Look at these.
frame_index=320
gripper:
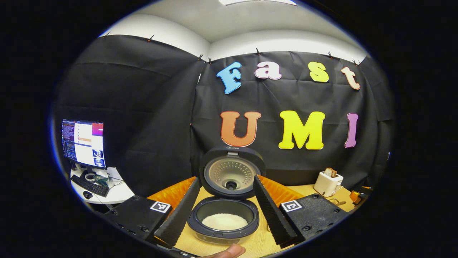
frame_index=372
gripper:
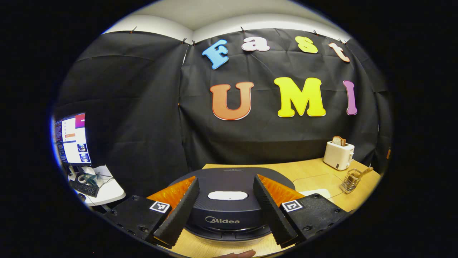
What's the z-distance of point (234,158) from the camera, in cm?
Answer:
Roughly 76.5 cm from the viewpoint.
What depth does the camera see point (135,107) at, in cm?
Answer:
Around 54.7 cm.
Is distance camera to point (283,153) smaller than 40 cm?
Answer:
No
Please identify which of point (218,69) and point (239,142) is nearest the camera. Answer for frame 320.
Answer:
Should be point (239,142).
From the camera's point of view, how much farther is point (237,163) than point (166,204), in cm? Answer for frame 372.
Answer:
70.6 cm farther.
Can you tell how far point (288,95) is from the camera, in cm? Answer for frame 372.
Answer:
The depth is 59.9 cm.
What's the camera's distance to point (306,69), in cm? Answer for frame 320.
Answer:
60.4 cm.
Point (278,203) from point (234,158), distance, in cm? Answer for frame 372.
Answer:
It comes to 71.0 cm.
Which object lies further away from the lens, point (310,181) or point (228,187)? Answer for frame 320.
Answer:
It's point (310,181).
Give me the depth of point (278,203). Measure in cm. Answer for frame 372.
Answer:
I'd say 7.2 cm.
